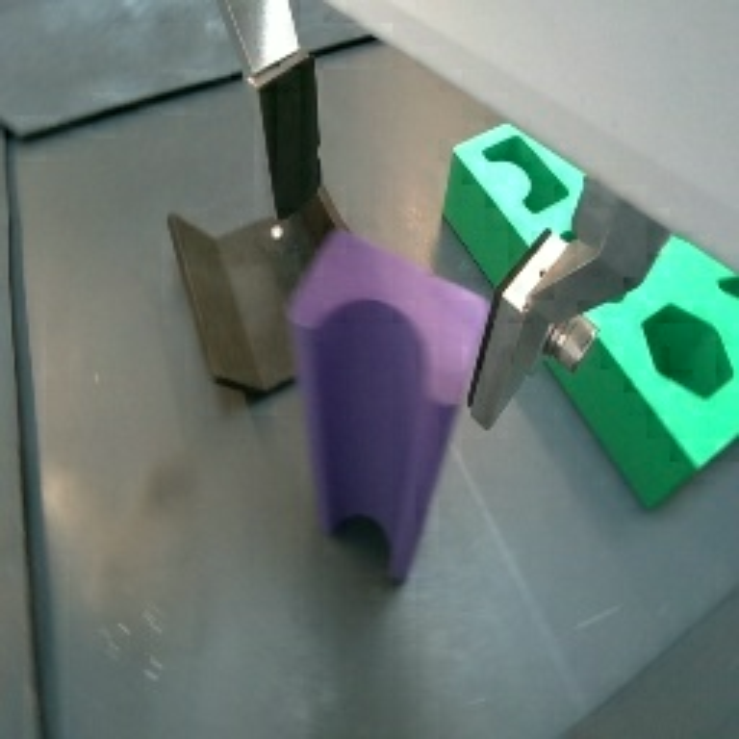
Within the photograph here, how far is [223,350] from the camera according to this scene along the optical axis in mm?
289

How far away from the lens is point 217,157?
41.2 cm

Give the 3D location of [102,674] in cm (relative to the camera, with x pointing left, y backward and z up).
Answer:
(13.5, -23.3, -12.0)

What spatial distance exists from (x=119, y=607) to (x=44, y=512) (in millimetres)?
70

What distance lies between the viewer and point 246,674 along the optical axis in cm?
23.5

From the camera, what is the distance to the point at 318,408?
177mm

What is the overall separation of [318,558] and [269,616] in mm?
35

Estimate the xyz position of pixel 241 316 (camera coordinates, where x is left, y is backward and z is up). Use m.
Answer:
(0.087, -0.327, 0.029)

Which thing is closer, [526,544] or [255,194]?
[526,544]

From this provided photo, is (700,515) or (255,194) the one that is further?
(255,194)

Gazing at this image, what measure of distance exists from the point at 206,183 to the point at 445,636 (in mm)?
333

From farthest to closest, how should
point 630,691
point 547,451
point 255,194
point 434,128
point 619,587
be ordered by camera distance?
point 434,128 > point 255,194 > point 547,451 > point 619,587 > point 630,691

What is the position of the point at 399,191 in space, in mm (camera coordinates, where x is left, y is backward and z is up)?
(-34, -398, 118)

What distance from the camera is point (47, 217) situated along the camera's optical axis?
14.74 inches

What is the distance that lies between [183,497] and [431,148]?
12.44 inches

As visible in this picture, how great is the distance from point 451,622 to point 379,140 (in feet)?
1.069

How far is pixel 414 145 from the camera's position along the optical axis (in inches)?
16.79

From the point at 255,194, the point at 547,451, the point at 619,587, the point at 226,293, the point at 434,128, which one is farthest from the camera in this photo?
the point at 434,128

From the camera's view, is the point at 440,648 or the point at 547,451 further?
the point at 547,451

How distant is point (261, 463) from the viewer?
0.286 metres

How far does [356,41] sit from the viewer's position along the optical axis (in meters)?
0.499

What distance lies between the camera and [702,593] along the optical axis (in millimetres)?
257

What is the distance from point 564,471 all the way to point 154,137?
413 millimetres
